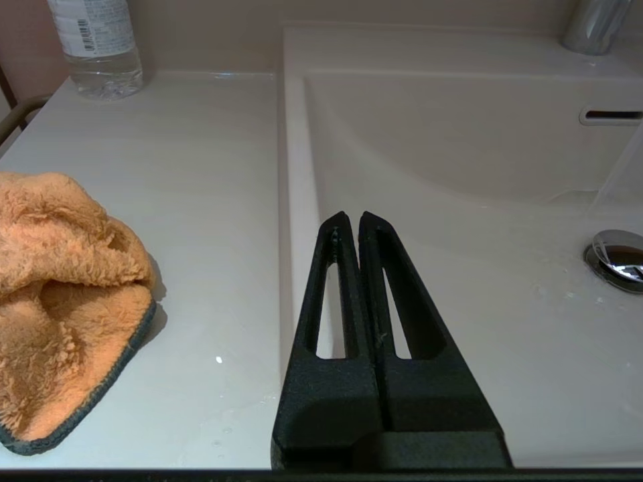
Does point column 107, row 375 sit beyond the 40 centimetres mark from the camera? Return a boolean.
False
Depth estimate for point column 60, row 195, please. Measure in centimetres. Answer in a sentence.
The camera is separated from point column 60, row 195 by 20.8 centimetres.
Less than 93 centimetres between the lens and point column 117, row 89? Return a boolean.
True
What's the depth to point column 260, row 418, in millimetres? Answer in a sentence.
In camera coordinates, point column 260, row 418 has a depth of 212 millimetres.
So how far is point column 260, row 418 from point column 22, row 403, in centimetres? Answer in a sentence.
In the real scene, point column 260, row 418 and point column 22, row 403 are separated by 10.3 centimetres, point to point.
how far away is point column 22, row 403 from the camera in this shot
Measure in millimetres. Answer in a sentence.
From the viewpoint of this photo, point column 22, row 403 is 178 millimetres away.
